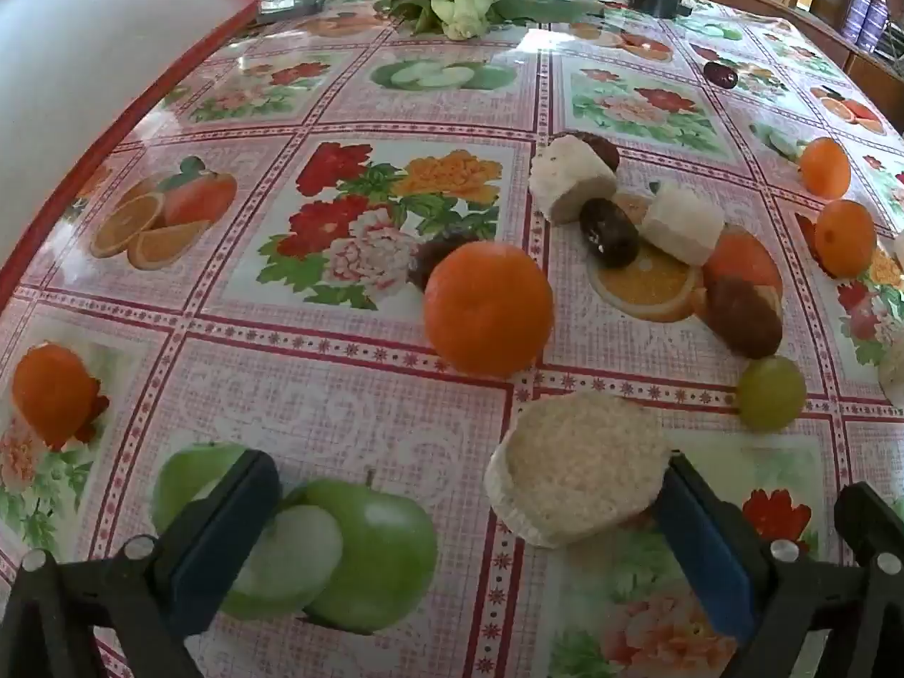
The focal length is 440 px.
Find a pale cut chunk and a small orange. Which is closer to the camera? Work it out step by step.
Pale cut chunk: at (580, 462), depth ≈ 8.6 cm
Small orange: at (489, 303), depth ≈ 11.2 cm
Depths: 8.6 < 11.2
Answer: pale cut chunk
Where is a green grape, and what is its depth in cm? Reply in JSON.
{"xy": [771, 388], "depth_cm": 10.7}
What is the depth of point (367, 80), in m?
0.230
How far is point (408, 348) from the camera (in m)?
0.132
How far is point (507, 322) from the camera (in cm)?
11.3
